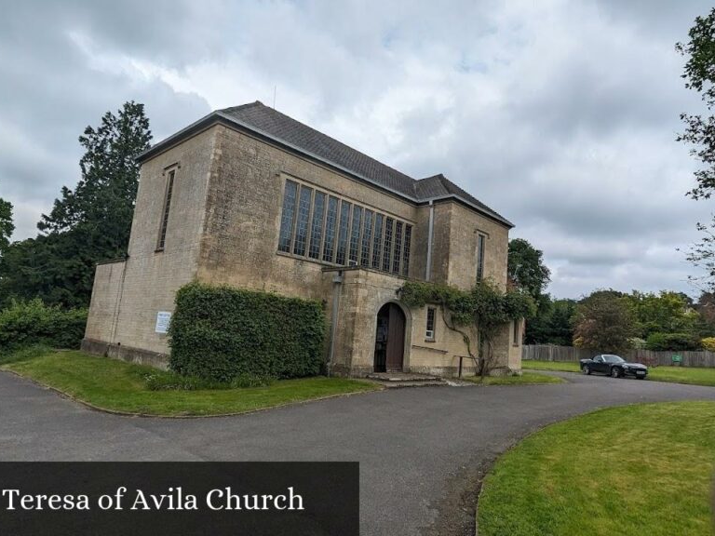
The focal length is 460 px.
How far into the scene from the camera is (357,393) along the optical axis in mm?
14112

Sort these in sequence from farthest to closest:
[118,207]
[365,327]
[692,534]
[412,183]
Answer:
[118,207]
[412,183]
[365,327]
[692,534]

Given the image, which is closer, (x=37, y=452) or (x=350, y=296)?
(x=37, y=452)

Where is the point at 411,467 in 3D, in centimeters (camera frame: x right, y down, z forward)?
(85, 312, 712)

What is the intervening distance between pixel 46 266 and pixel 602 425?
3787cm

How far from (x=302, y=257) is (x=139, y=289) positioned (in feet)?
22.1

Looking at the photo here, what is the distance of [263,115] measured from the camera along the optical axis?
1997 cm

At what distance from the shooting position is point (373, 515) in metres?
5.34

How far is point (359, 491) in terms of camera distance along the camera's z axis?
6049mm

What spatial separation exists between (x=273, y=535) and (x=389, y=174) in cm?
2272

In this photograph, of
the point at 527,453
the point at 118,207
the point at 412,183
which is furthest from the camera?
the point at 118,207

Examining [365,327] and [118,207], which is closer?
[365,327]

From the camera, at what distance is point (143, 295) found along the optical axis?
62.0 ft

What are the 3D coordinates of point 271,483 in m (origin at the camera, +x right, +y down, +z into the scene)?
(-1.14, 2.89, 6.25)

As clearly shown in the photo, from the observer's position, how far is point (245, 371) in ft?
49.0

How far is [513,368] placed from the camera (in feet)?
79.0

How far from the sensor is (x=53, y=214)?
3708 cm

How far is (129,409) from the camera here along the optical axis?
34.7 feet

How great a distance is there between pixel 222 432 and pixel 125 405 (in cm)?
344

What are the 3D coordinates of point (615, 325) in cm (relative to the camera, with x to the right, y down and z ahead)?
(2333, 515, 3983)

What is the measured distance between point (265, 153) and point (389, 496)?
14965 millimetres

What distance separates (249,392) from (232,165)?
27.7 feet

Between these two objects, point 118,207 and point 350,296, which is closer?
point 350,296
